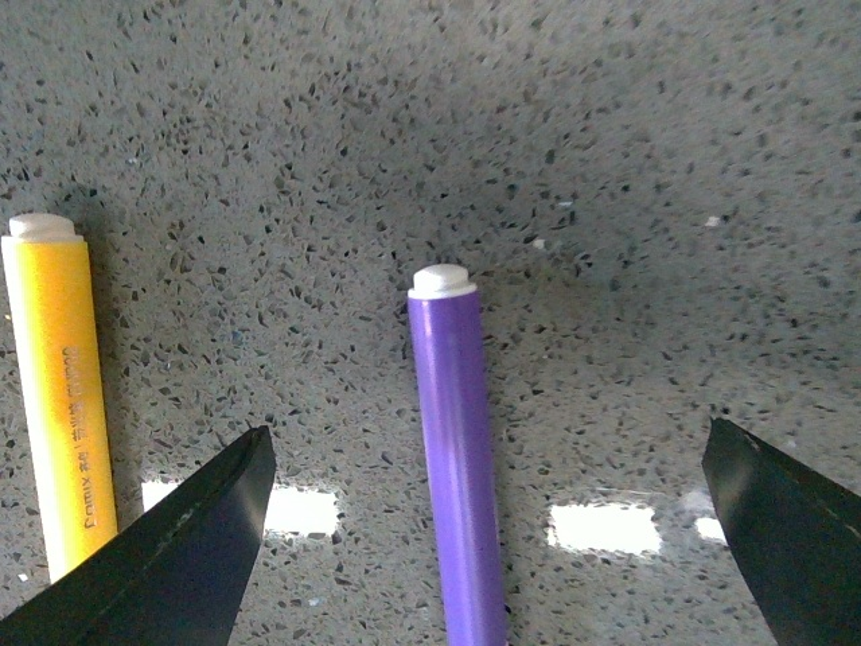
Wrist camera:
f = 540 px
side offset from the jaws to the purple pen seen at [444, 296]: 6 millimeters left.
measured fingertip distance to the yellow pen seen at [46, 259]: 102 millimeters.
the purple pen seen at [444, 296] depth along approach from the jaw tips: 25 millimeters.
